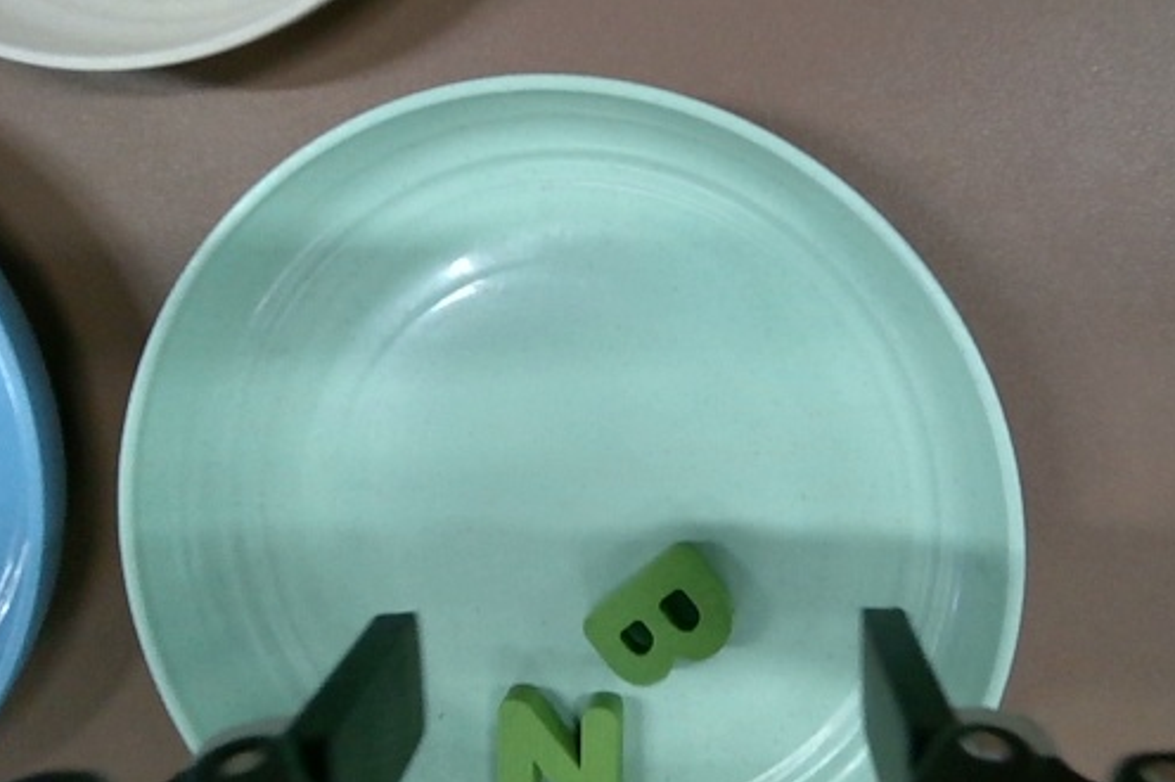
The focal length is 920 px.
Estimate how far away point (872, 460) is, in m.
0.205
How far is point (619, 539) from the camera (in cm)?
21.7
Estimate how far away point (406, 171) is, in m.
0.203
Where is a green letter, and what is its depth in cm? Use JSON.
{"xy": [673, 612], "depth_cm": 21.3}
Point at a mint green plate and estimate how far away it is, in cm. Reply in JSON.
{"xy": [536, 332], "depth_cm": 21.5}
